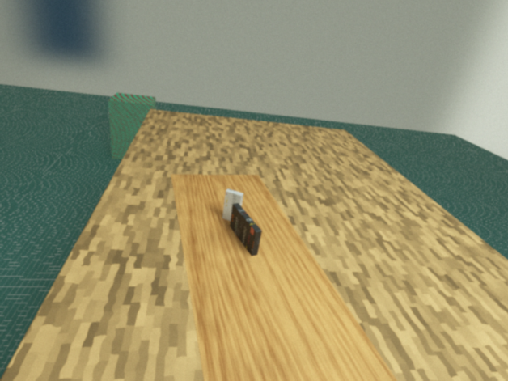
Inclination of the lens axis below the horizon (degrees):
27
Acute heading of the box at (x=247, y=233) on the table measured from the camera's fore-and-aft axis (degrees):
32
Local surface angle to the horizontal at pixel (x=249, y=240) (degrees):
90
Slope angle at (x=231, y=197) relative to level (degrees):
89
